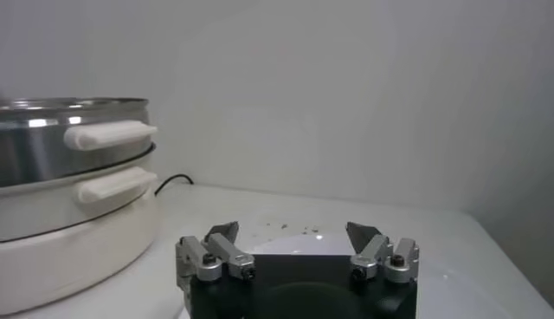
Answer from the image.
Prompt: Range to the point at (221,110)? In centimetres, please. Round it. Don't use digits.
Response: sixty-five centimetres

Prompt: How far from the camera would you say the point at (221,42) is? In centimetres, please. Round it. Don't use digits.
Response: sixty-one centimetres

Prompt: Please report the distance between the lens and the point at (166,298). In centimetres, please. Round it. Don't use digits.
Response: thirty-four centimetres

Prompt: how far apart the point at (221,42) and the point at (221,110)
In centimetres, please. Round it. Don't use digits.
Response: fourteen centimetres

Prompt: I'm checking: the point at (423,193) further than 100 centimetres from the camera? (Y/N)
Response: N

